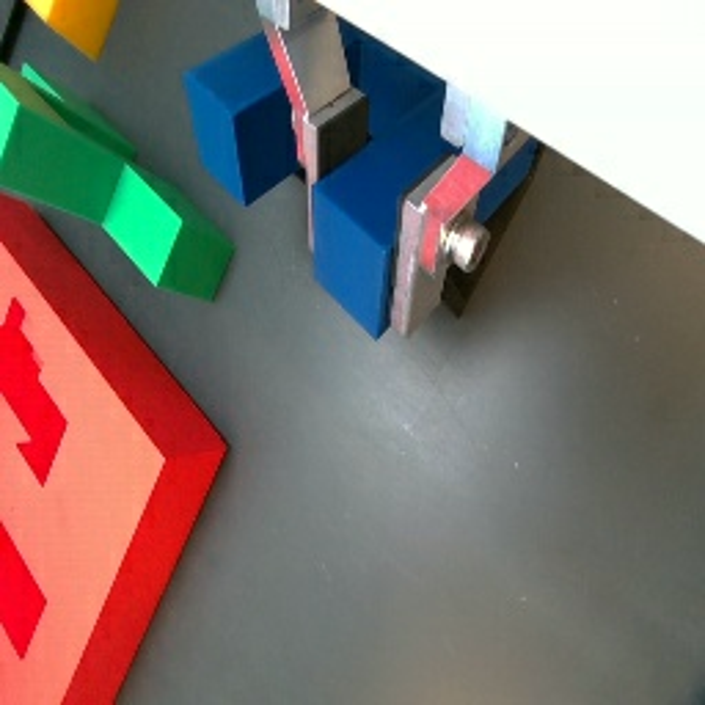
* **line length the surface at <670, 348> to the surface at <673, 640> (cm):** 9
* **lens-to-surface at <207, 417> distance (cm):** 26
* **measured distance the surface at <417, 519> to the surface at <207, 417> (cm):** 13
